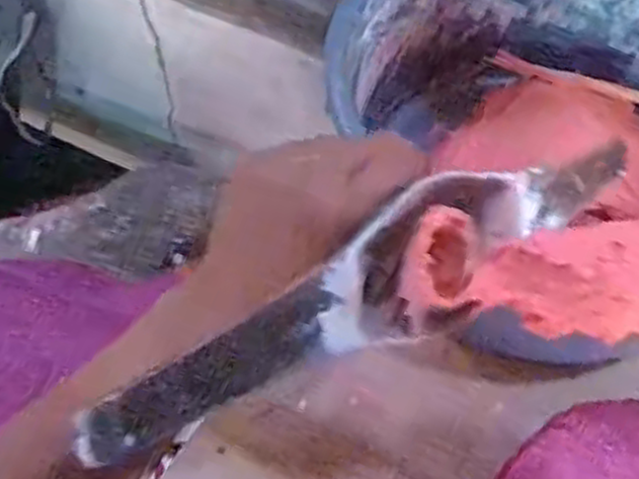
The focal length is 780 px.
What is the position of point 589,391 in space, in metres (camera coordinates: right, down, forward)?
(0.228, 0.128, 0.637)

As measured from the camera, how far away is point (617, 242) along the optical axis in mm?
268

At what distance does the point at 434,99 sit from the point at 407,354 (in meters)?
0.29

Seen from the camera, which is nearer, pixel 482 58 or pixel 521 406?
pixel 521 406

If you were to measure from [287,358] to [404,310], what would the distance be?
0.196 ft

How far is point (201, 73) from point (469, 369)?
0.84 meters

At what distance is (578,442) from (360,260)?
40.2 cm

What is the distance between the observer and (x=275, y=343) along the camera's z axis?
0.895ft

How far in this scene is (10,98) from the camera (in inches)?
46.62

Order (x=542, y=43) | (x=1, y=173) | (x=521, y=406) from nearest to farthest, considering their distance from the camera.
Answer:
(x=521, y=406), (x=542, y=43), (x=1, y=173)

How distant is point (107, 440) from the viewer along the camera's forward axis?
235mm

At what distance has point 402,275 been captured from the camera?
310mm

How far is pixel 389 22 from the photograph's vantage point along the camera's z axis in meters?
0.69

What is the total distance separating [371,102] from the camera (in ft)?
2.41

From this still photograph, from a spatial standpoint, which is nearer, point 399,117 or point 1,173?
point 399,117

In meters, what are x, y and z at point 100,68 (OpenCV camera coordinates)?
(-0.367, -0.290, 1.377)

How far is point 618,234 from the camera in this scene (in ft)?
0.89

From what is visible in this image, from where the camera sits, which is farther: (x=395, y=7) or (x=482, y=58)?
(x=482, y=58)

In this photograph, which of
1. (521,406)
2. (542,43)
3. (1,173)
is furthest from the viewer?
(1,173)

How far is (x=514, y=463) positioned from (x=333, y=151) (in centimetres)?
36.9

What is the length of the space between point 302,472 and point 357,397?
0.08m

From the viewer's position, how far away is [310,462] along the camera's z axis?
0.61 m

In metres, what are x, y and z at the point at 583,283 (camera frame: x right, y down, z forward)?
(0.092, 0.015, 0.264)
